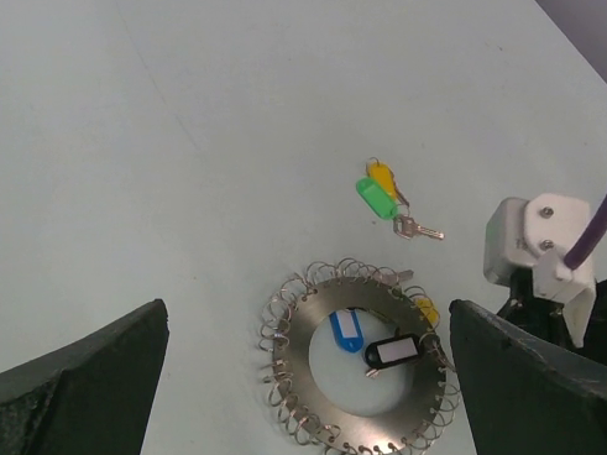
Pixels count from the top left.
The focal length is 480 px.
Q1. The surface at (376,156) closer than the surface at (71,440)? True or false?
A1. False

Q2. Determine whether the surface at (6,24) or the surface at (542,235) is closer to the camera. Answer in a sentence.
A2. In the depth comparison of the surface at (6,24) and the surface at (542,235), the closer one is the surface at (542,235).

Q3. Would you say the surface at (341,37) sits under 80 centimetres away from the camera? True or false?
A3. True

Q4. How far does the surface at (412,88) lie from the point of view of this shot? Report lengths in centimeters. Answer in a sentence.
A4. The estimated depth of the surface at (412,88) from the camera is 57.4 centimetres.

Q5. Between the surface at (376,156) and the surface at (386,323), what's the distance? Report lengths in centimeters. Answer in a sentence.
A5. As the crow flies, the surface at (376,156) to the surface at (386,323) is 18.1 centimetres.

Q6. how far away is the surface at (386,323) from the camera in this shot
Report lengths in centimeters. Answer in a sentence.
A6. The depth of the surface at (386,323) is 39.0 centimetres.

